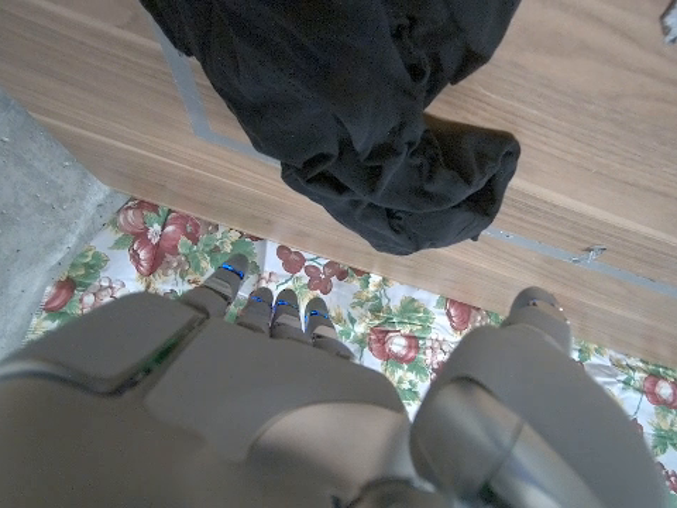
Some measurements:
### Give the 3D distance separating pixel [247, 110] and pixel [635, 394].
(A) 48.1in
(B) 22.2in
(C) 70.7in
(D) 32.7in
(D)

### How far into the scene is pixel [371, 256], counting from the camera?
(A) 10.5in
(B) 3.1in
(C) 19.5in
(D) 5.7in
(C)

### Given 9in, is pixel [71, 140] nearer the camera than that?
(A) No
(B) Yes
(A)

